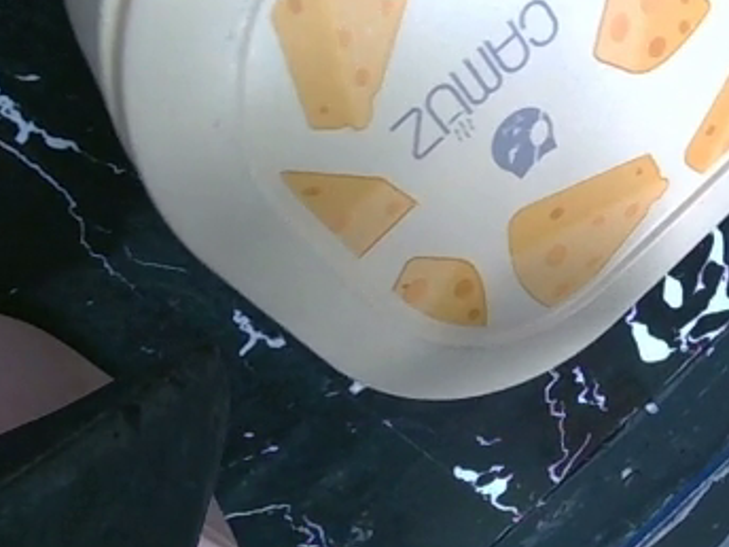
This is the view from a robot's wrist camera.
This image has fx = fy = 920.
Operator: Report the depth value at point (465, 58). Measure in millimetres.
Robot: About 123 millimetres.
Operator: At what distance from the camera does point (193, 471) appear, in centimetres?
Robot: About 14.0 centimetres.
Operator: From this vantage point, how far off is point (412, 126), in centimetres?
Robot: About 12.6 centimetres.
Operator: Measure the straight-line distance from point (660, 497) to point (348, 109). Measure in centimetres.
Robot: About 25.7 centimetres.
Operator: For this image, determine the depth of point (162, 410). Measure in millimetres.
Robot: About 127 millimetres.
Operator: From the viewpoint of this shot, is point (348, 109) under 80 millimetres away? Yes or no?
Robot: No.
